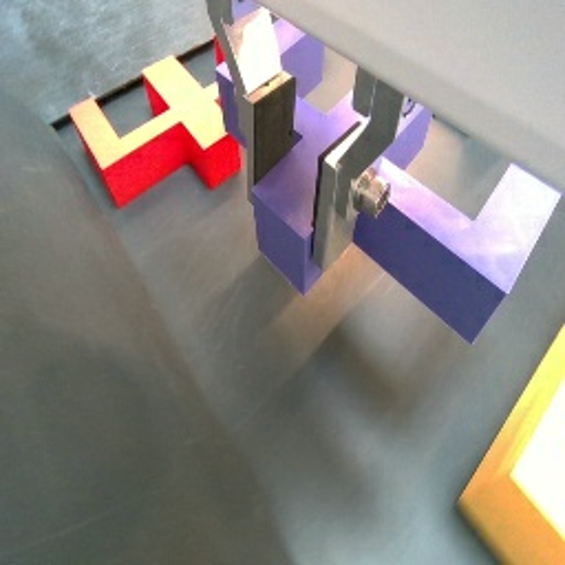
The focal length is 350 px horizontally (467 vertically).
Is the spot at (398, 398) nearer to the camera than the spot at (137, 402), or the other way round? spot at (137, 402)
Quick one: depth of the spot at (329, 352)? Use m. 0.210
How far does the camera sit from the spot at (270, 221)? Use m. 0.150
